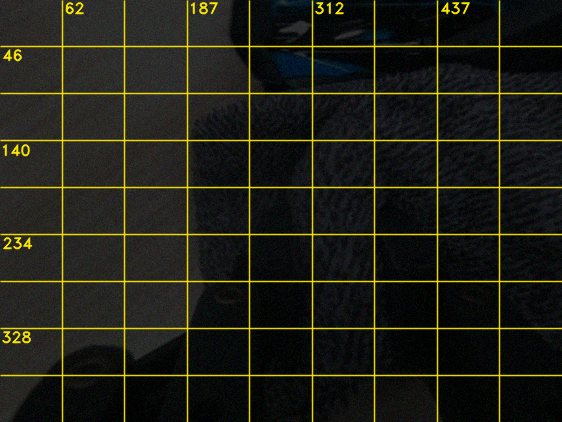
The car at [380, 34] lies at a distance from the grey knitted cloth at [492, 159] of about 7.2 cm.
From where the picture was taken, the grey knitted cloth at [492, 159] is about 7.6 cm away.
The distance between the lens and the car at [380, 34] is 12.8 cm.
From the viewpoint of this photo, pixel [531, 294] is 7.4 cm away.
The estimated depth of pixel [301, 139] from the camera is 10.0 cm.
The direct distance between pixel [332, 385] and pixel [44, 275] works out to 11.3 cm.
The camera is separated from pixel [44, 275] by 13.3 cm.
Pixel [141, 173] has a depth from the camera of 14.7 cm.
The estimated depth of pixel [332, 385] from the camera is 6.6 cm.
